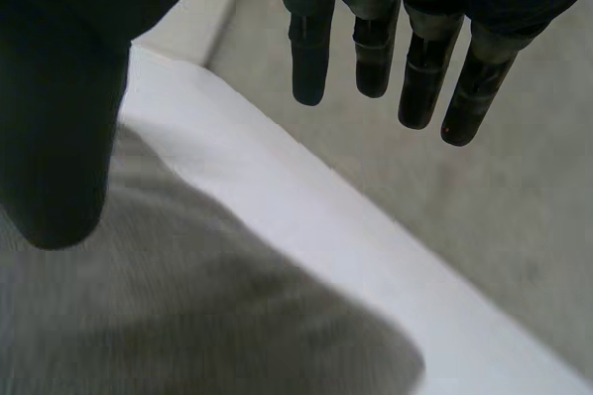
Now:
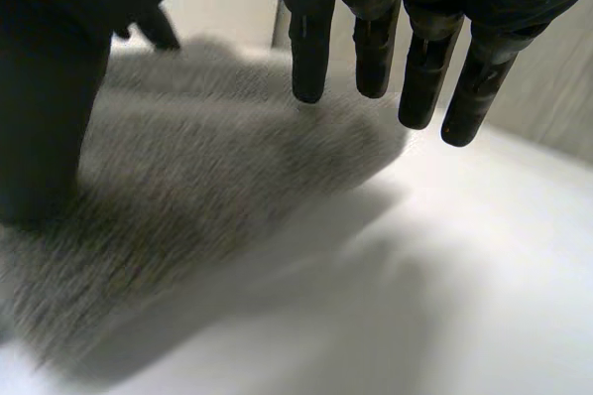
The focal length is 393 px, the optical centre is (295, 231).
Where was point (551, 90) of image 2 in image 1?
[407, 184]
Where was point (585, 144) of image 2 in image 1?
[421, 233]
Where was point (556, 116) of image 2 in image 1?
[407, 205]
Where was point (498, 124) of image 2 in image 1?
[366, 198]
